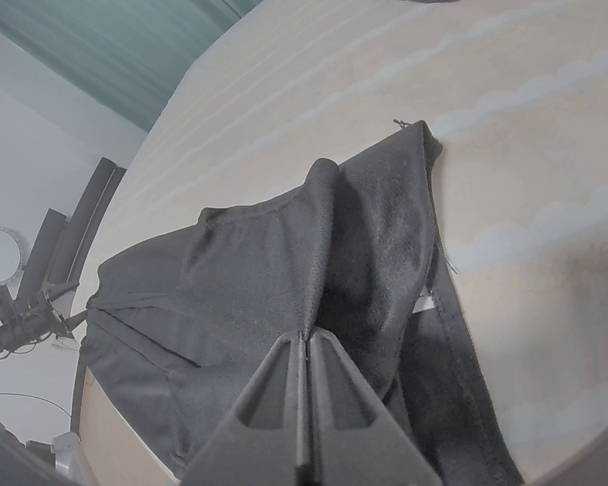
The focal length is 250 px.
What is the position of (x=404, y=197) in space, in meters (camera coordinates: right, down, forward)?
(0.049, -0.021, 0.114)

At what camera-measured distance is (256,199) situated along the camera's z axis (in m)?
0.208

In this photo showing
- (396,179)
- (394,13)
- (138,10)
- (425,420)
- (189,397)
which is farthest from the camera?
(138,10)

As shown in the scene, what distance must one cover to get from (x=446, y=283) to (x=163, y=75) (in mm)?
2275

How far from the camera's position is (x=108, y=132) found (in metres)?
1.781

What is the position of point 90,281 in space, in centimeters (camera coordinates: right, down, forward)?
(-59.4, 12.9, 56.7)

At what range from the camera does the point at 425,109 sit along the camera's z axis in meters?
0.134

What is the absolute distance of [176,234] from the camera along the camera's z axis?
274 millimetres

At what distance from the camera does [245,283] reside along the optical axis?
162 mm

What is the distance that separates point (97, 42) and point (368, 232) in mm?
2381

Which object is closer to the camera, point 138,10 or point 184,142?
point 184,142

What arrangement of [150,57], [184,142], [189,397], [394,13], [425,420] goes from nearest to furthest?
[425,420]
[189,397]
[394,13]
[184,142]
[150,57]

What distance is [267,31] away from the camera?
17.03 inches

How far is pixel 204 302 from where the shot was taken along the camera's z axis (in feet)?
0.600

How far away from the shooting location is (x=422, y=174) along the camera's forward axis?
11.1 centimetres

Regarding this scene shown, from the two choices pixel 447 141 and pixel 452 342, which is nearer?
pixel 452 342

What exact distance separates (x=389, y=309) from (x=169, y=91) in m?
2.333

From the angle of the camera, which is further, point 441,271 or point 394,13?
point 394,13

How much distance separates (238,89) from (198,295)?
0.343 metres

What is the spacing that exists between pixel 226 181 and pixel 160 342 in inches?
6.97

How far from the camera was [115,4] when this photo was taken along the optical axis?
90.0 cm

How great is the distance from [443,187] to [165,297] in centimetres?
25.2

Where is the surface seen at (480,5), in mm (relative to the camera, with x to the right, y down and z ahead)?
(152, -191, 122)
